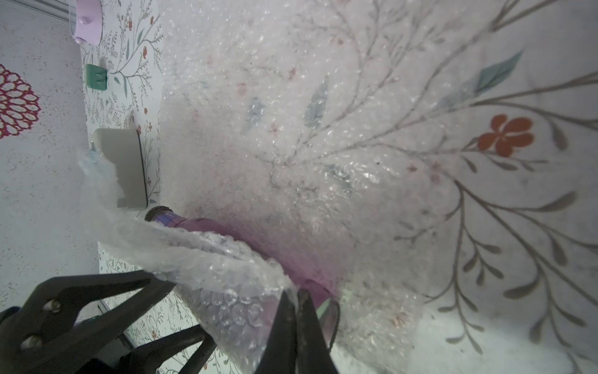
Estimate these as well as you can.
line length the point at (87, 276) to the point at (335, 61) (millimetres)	203
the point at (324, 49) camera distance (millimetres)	128
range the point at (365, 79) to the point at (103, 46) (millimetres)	563
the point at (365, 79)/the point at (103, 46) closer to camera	point at (365, 79)
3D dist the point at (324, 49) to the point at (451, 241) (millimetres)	119
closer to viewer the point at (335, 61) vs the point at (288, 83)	point at (335, 61)
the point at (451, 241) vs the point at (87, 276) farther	point at (87, 276)
